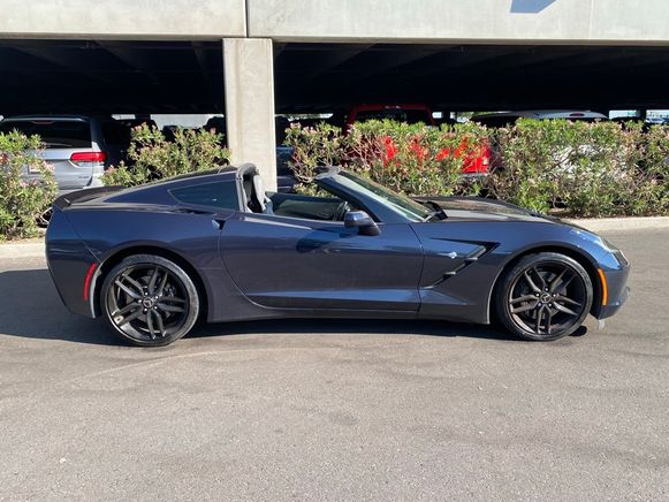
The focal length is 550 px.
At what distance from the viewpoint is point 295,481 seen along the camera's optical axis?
261 centimetres

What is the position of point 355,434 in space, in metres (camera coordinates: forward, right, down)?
(2.99, 0.11, 0.99)

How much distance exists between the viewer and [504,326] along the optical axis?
4244mm

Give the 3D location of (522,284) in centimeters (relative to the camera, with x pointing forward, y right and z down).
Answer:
(418, 141, 25)

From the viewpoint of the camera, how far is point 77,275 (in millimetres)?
4030

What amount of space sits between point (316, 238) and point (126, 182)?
463 cm

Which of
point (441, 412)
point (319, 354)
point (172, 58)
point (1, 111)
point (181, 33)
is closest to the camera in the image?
point (441, 412)

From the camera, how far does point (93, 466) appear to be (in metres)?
2.72

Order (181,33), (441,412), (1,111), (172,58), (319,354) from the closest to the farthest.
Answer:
1. (441,412)
2. (319,354)
3. (181,33)
4. (172,58)
5. (1,111)

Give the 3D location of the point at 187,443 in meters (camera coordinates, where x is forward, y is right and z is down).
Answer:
(2.91, -0.78, 1.02)

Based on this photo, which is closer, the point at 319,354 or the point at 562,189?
the point at 319,354

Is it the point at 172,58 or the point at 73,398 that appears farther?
the point at 172,58

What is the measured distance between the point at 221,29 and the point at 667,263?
6.67 metres

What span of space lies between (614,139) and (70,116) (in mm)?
8500

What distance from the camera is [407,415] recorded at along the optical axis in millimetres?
3192

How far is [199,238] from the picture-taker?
160 inches

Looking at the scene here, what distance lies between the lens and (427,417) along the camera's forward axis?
10.4 ft

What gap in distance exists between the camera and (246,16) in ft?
26.7

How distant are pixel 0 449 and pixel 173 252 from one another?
5.50ft

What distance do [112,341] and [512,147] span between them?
21.2 feet

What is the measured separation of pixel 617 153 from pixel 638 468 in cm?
698

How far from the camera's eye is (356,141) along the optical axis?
8152 millimetres

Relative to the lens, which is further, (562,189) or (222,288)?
(562,189)
